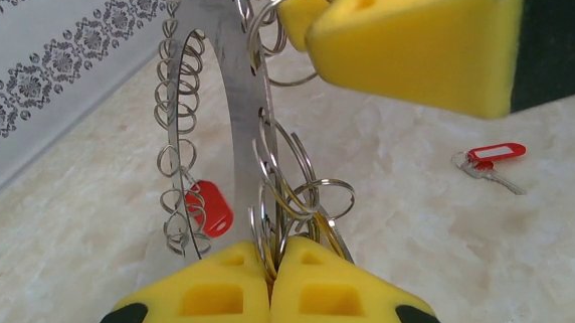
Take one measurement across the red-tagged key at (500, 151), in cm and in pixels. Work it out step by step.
Real span ≈ 4.9 cm
Opposite edges: (469, 157), (525, 148)
Apparent span = √((525 − 469)² + (157 − 148)²) = 57 px
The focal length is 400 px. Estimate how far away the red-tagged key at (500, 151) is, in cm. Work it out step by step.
Distance = focal length × real span / apparent span = 400 × 4.9 / 57 = 34.4 cm
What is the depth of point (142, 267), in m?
0.372
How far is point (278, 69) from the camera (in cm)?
55.4
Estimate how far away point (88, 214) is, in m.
0.439
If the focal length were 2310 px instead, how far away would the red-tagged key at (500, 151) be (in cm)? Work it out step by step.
Distance = focal length × real span / apparent span = 2310 × 4.9 / 57 = 198.6 cm
